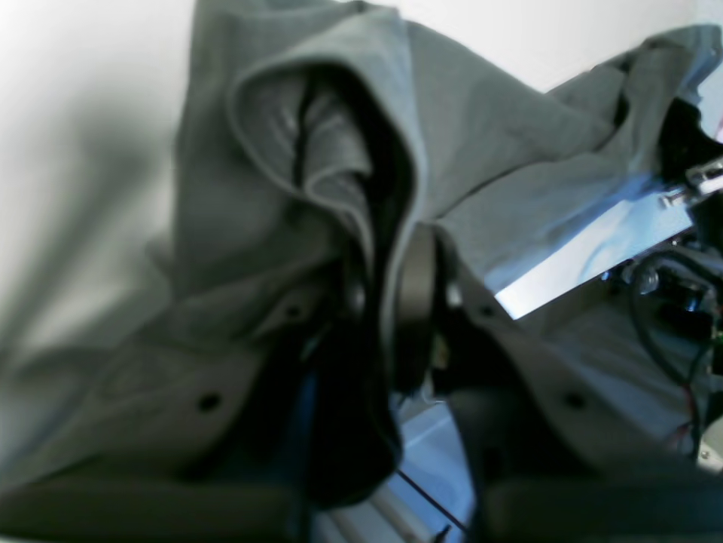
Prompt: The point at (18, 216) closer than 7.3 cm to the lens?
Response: no

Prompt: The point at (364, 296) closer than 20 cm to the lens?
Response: yes

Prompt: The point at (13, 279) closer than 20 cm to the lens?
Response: yes

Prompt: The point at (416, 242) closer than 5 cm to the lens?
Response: no

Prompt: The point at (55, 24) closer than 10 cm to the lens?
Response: no

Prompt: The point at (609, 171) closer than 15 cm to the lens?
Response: no

